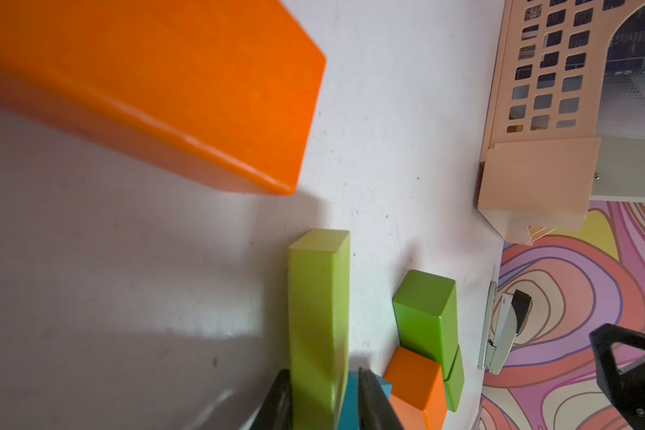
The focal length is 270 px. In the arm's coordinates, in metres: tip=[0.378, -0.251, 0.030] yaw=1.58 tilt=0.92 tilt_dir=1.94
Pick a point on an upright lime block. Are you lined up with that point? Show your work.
Upright lime block: at (318, 313)
Spot straight below the gripper: (323, 384)
Gap right in the picture ≈ -0.007 m
Gap up in the picture ≈ 0.030 m
Picture right, in the arm's axes = (cos(yaw), sin(yaw)) = (cos(1.58), sin(1.58)) = (-0.009, 1.000)
Picture up, in the arm's axes = (-sin(yaw), cos(yaw)) = (-1.000, -0.009)
Move = gap right × picture right + gap up × picture up = -0.007 × (-0.009, 1.000) + 0.030 × (-1.000, -0.009) = (-0.030, -0.007) m
Goal = tip + move = (0.378, -0.251) + (-0.030, -0.007) = (0.348, -0.258) m
Length of the move = √((-0.030)² + (-0.007)²) = 0.031 m
Lined up (within 0.02 m)? 0.031 ≥ 0.02, so no
